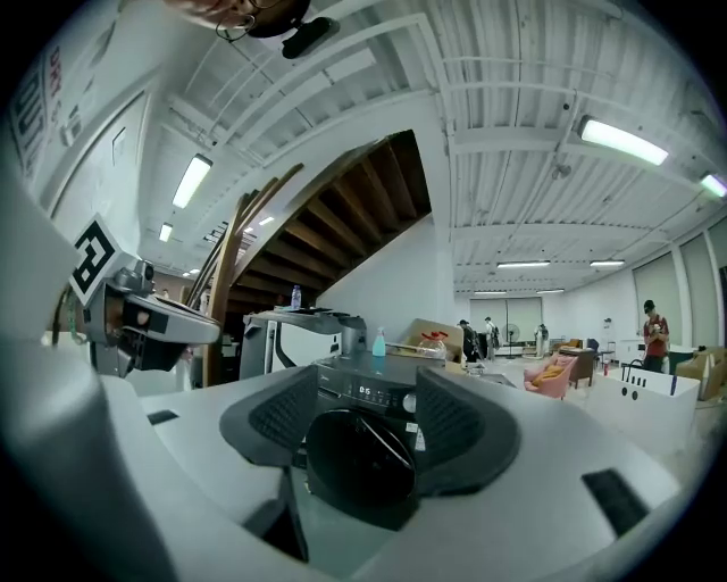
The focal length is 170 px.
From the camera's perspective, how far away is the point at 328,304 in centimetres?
244.3

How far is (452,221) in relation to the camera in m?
2.032

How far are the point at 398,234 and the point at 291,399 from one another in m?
2.295

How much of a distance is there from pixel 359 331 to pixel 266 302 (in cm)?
131.4

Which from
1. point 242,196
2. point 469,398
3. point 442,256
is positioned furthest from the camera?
point 442,256

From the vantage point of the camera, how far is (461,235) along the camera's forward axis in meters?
2.538

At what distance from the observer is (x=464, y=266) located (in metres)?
4.079

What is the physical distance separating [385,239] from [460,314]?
5.508 meters

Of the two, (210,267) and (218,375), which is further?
(210,267)

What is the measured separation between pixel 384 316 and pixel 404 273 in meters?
0.610

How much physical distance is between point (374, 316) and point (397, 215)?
4.309ft

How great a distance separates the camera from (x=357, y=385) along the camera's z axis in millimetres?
618

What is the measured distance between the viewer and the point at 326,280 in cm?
248.7

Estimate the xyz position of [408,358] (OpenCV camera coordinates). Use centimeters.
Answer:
(26.9, 43.6, 99.2)

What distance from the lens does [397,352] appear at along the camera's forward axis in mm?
1206

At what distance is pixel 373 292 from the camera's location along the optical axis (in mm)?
2240

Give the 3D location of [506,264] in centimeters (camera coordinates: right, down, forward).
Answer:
(290.1, -47.4, 292.9)

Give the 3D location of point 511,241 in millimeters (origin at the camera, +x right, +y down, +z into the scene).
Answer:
(2819, -878, 2645)

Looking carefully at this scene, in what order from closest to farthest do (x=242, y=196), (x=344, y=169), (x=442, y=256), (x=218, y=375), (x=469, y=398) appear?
1. (x=469, y=398)
2. (x=344, y=169)
3. (x=218, y=375)
4. (x=242, y=196)
5. (x=442, y=256)

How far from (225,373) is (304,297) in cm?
143.3

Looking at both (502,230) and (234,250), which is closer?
(234,250)

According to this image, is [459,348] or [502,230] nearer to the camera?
[459,348]

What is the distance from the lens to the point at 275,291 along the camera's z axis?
2.011 metres
